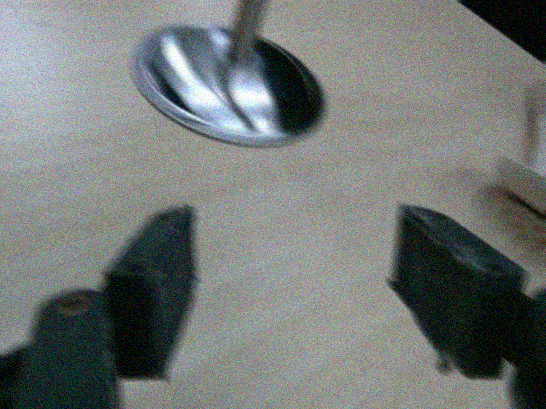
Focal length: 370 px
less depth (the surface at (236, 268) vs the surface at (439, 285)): the surface at (439, 285)
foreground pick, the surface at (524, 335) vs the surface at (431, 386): the surface at (524, 335)
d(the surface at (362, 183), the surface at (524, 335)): 8 inches
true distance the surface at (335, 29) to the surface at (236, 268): 12 inches
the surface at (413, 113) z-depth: 13 inches
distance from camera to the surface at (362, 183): 10 inches
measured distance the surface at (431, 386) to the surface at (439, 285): 5 inches
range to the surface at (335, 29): 16 inches
